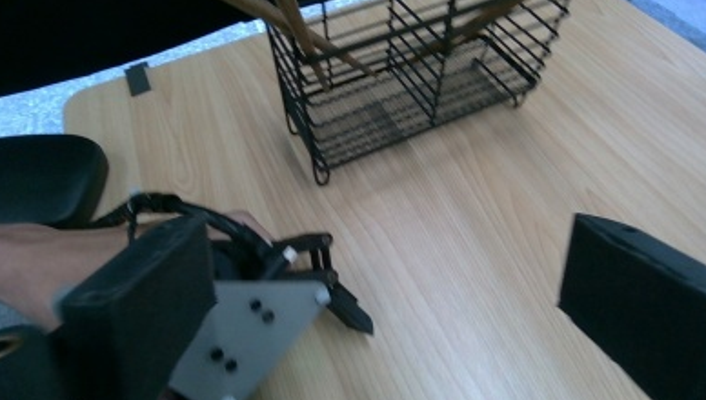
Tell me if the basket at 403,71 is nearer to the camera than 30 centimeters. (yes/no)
no
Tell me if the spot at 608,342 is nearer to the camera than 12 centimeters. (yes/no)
yes
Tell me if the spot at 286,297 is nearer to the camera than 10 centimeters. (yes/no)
no
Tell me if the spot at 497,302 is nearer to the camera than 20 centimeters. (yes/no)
no
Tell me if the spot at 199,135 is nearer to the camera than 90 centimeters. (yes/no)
yes
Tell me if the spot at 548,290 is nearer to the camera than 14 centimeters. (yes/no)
no
